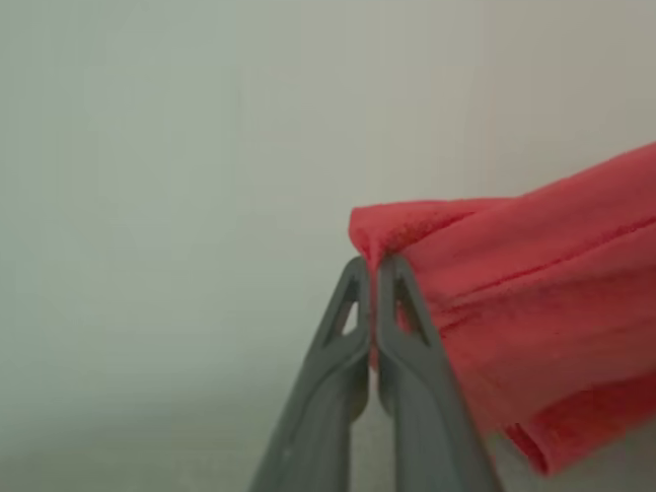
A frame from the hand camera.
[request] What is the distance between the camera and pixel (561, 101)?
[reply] Around 32cm.
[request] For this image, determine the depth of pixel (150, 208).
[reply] It's about 35cm away.
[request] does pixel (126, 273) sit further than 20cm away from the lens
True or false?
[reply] true
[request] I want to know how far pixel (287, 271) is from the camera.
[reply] Around 36cm.
